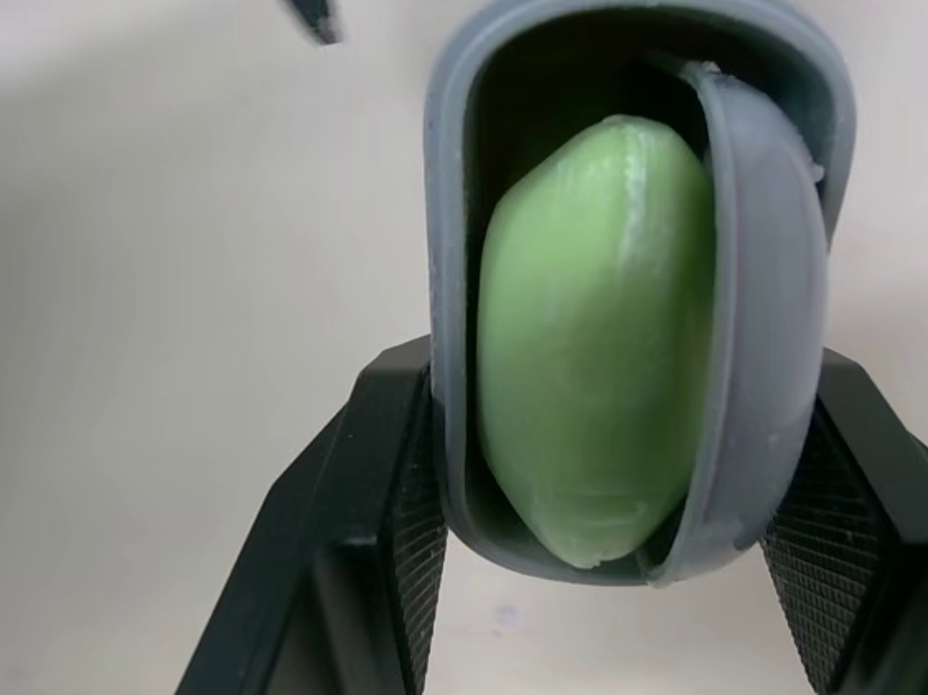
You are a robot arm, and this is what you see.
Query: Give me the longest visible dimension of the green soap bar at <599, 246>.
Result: roughly 0.044 m
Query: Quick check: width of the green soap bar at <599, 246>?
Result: roughly 0.021 m
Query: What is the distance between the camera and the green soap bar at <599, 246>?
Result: roughly 0.054 m
